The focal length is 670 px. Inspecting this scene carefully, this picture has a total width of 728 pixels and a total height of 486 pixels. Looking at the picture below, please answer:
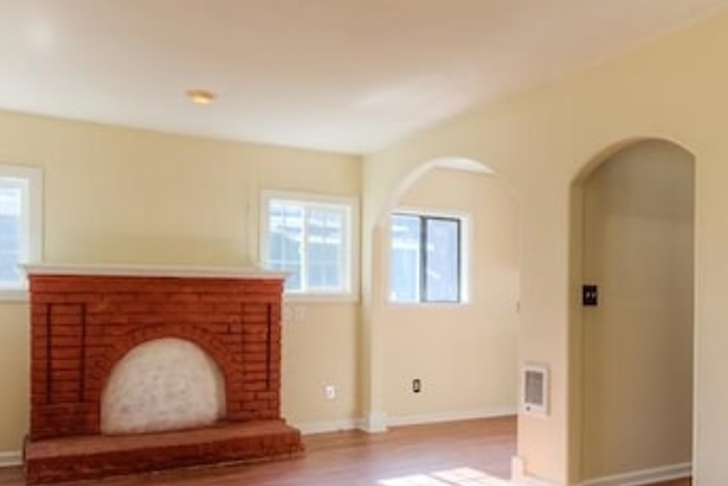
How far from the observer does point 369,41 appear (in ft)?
11.7

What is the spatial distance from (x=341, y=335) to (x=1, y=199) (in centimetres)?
291

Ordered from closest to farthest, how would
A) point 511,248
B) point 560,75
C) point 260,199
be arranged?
1. point 560,75
2. point 260,199
3. point 511,248

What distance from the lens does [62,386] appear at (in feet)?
15.4

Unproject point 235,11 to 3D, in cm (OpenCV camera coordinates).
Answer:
(-59, -105, 324)

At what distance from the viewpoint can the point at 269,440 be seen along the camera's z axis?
487cm

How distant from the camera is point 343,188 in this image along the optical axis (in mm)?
6198

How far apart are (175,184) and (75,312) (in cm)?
132

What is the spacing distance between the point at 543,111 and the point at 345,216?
8.18 feet

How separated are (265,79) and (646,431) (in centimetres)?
327

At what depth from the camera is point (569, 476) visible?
3.80 m

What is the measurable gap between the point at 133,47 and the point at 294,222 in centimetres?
255

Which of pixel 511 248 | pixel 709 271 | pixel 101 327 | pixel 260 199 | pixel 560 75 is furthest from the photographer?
pixel 511 248

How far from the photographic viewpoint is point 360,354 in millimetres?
6120

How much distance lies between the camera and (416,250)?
21.9 feet

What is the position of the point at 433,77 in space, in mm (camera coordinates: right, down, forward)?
(415, -958, 4083)

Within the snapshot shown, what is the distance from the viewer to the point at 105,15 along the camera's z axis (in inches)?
130

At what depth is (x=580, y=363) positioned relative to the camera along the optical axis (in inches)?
153

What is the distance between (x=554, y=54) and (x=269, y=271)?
278 cm

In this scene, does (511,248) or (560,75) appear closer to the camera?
(560,75)

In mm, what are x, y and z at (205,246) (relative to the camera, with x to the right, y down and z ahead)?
(-1301, 48, 5555)

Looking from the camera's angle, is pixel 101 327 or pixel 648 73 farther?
pixel 101 327

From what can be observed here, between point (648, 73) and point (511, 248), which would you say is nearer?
point (648, 73)
